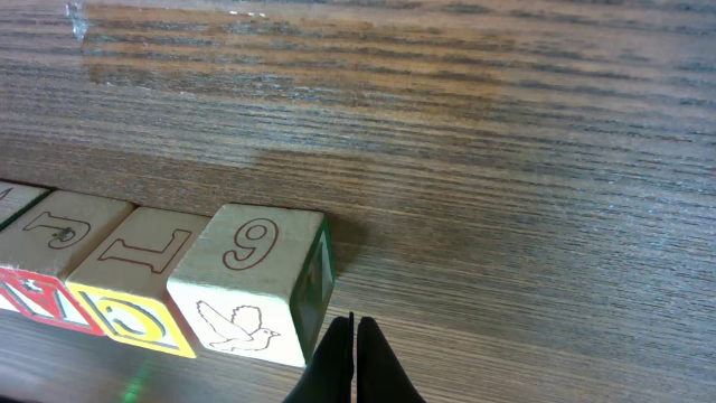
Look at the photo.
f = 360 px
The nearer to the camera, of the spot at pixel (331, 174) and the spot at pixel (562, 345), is the spot at pixel (331, 174).
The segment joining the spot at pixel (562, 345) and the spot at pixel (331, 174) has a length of 0.09m.
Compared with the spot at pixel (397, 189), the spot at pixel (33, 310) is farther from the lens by 0.02m.
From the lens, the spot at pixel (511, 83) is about 0.07m away.
